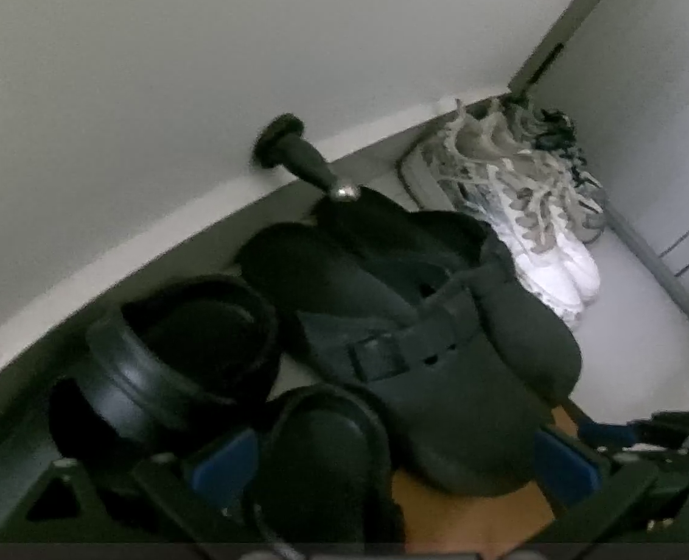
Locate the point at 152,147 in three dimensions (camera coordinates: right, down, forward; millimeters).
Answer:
(-101, -70, 215)

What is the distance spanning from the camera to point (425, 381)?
0.965 feet

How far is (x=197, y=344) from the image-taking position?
27.7cm

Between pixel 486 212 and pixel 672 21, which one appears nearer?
pixel 486 212

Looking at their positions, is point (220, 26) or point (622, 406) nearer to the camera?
point (220, 26)

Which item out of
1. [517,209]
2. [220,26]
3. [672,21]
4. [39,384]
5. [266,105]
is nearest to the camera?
[220,26]

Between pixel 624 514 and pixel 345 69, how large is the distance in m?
0.329

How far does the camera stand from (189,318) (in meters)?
0.283

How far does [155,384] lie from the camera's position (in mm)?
187

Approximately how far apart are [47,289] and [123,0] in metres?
0.152

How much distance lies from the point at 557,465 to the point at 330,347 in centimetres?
20.9

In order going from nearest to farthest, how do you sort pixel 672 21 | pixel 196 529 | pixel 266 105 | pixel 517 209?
pixel 196 529 < pixel 266 105 < pixel 517 209 < pixel 672 21

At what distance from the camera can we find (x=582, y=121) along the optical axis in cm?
75.8

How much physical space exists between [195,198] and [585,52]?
0.778 meters

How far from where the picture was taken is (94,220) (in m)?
0.212

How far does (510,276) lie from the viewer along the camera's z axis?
37.3cm

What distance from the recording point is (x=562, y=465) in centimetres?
10.7

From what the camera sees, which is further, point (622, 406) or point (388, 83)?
point (622, 406)

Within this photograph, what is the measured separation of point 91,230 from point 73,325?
0.054 metres

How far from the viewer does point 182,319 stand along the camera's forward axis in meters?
0.281

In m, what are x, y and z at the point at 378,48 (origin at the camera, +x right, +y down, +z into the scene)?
(0.023, -0.187, 0.330)

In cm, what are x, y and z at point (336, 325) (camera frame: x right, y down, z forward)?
(-0.5, 3.1, 30.4)

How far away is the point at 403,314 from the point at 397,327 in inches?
0.73
